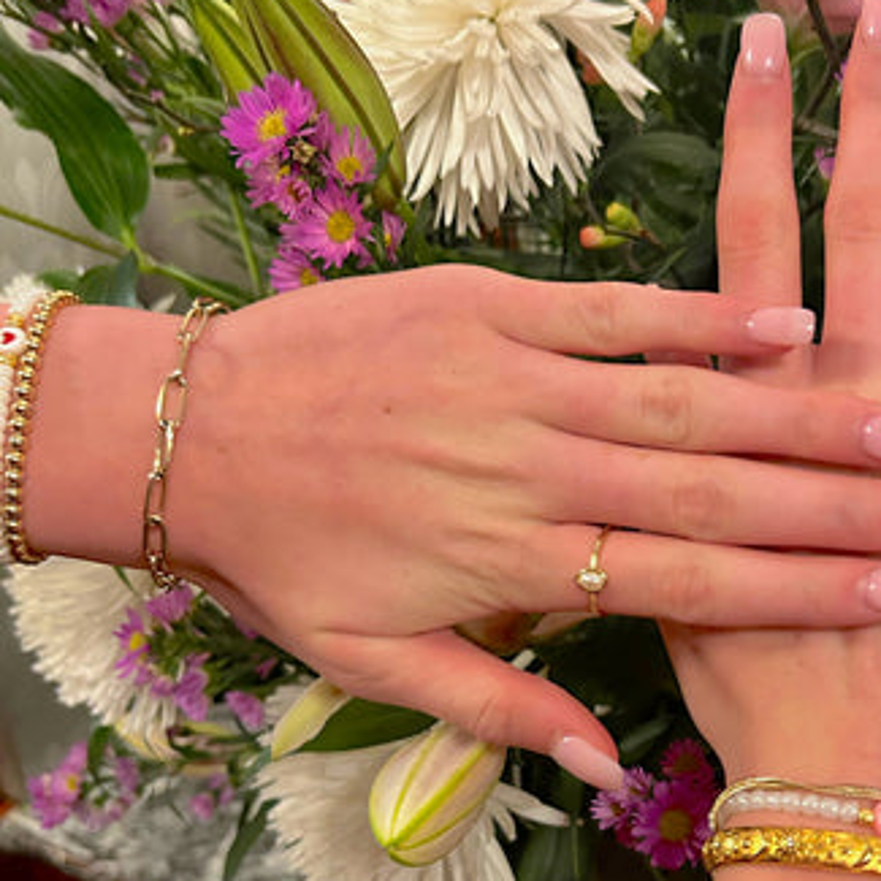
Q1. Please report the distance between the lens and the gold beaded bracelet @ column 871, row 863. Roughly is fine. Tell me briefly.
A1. 0.39m, roughly.

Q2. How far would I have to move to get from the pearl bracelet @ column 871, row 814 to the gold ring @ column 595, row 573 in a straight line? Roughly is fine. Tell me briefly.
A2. Estimated: 0.08m.

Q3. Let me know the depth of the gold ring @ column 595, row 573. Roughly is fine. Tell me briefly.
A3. 0.42m, roughly.

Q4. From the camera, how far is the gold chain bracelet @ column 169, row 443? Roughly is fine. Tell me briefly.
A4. 0.45m, roughly.

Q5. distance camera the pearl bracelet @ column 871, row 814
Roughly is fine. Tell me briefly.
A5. 0.39m or so.

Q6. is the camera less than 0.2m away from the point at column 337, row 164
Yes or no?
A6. No.

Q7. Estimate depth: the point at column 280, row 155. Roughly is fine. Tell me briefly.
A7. 0.40m from the camera.

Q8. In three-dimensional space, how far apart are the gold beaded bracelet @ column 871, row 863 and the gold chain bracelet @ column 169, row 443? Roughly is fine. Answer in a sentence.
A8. I get 0.18m.

